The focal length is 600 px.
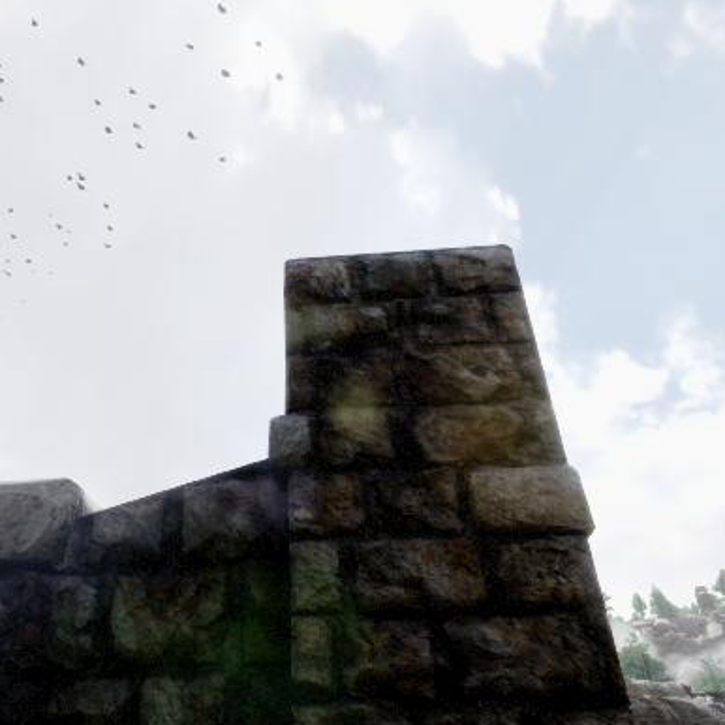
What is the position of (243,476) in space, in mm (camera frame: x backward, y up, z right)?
(-3133, -612, -638)

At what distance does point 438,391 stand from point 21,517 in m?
2.29

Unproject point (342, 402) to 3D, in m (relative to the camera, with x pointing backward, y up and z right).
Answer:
(-3.05, -0.21, -0.10)

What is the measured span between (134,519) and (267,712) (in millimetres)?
1165

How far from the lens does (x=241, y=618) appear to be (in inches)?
108

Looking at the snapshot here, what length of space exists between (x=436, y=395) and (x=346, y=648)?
1277 mm

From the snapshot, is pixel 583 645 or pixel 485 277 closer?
pixel 583 645

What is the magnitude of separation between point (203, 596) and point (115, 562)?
0.51m

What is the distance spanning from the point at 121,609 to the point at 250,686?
75cm

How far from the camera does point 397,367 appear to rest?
10.4 feet

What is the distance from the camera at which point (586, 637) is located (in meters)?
2.49

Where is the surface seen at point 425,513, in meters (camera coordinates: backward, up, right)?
(-2.75, -0.69, 0.28)

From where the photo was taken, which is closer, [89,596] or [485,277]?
[89,596]

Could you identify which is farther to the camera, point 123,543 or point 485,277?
point 485,277

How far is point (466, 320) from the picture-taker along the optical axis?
3318 mm

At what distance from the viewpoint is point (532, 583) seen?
8.53 feet

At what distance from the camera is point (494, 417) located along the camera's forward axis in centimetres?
301

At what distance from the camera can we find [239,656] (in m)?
2.66

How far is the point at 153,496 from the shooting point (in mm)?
3071

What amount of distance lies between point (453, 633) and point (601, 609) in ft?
2.02

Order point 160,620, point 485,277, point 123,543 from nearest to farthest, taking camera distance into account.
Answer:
1. point 160,620
2. point 123,543
3. point 485,277

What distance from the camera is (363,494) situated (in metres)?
2.79

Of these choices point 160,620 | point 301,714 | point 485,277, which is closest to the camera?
point 301,714
